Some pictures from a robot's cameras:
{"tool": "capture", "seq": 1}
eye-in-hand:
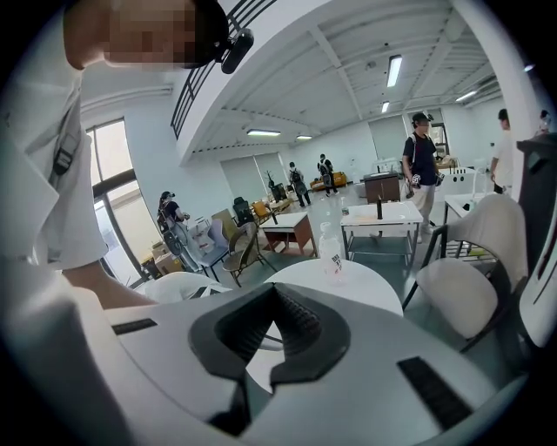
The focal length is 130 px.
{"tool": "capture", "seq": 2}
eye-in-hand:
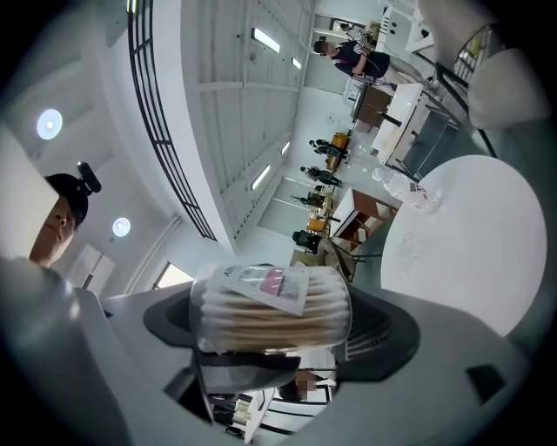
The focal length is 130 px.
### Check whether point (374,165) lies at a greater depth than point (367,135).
no

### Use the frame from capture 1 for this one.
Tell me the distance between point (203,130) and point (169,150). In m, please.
1.87 m

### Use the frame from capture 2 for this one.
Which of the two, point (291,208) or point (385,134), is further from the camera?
point (291,208)

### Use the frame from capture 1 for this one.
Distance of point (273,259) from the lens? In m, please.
1.89 m

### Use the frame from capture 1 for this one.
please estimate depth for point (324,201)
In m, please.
4.51 m

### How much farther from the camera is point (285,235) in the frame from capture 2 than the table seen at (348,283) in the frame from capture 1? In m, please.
4.29 m

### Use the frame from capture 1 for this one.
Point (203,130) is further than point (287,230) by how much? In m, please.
0.40 m

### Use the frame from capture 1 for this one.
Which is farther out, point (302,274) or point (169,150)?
point (169,150)

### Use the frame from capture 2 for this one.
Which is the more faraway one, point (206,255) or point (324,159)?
point (324,159)

